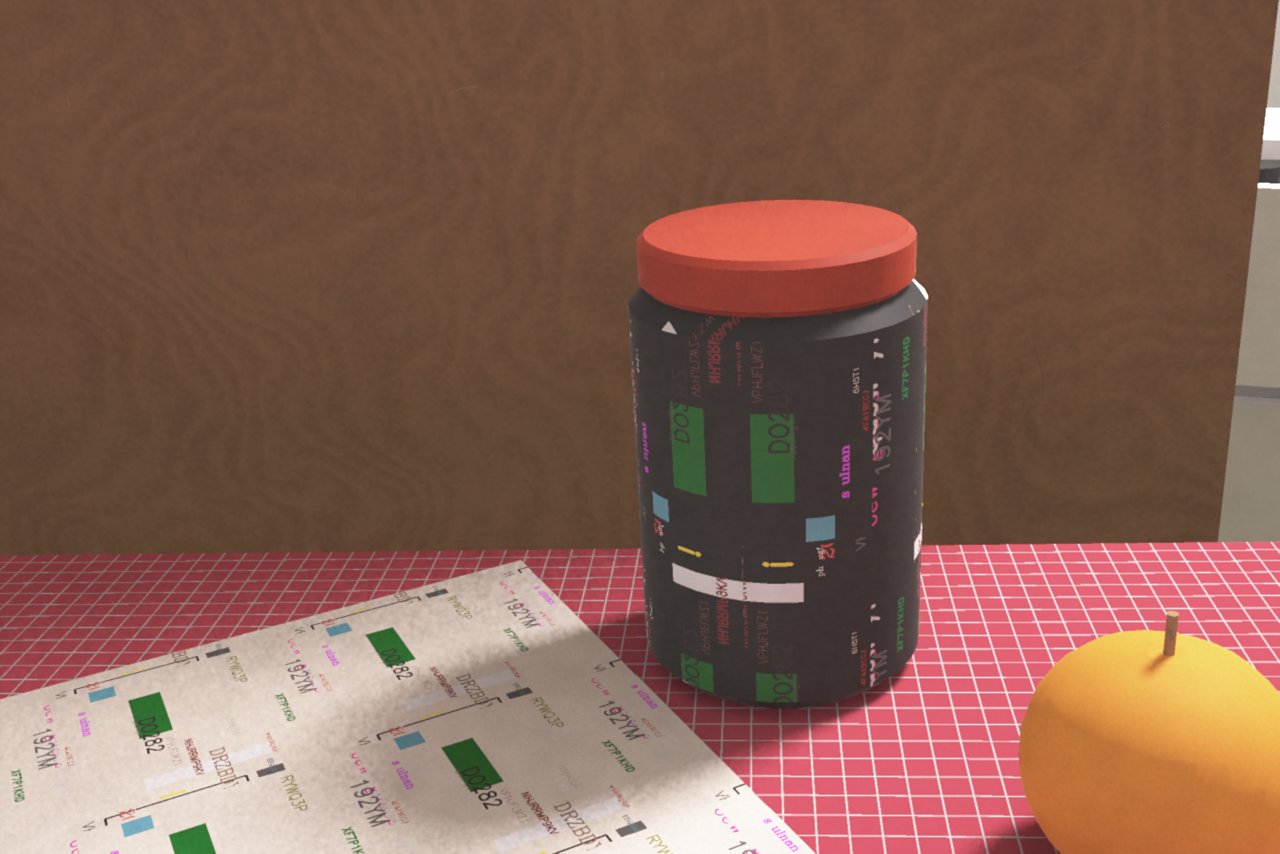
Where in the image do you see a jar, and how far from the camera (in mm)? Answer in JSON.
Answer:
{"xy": [780, 447], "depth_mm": 358}

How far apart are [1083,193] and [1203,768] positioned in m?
0.321

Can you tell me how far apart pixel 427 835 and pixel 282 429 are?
1.015 ft

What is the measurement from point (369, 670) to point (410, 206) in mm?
227

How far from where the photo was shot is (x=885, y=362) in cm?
35.9

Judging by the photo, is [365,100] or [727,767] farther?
[365,100]

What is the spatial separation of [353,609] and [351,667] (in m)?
0.039

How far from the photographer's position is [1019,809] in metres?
0.346

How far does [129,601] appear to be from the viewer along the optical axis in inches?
18.81

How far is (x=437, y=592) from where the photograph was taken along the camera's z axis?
1.548 ft

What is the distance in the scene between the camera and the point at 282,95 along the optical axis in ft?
1.850

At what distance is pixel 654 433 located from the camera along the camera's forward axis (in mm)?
379

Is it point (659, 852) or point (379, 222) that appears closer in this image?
point (659, 852)

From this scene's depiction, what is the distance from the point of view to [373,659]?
0.432m

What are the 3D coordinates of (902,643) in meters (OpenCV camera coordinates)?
(0.076, 0.063, 0.397)

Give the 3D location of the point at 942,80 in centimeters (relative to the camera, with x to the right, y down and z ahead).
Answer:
(12.0, -13.7, 54.1)

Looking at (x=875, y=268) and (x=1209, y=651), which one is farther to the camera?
(x=875, y=268)

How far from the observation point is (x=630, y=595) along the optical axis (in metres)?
0.463
